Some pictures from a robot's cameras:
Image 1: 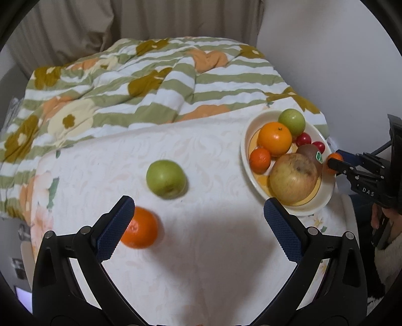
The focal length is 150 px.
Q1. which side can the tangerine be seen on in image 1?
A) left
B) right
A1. A) left

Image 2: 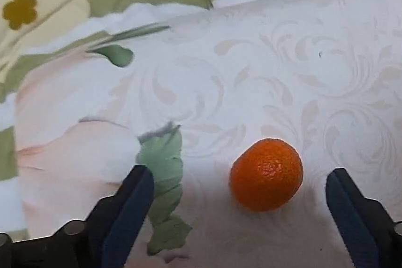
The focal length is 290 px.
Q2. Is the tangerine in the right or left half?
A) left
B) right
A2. B) right

